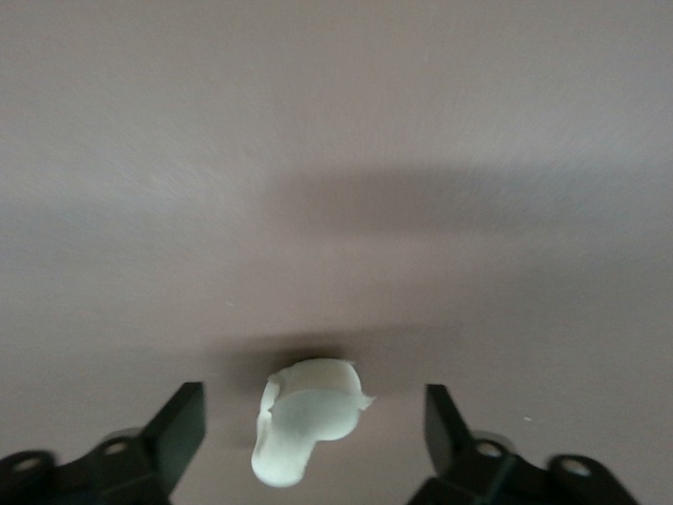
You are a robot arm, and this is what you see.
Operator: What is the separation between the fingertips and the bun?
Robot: 0.6 cm
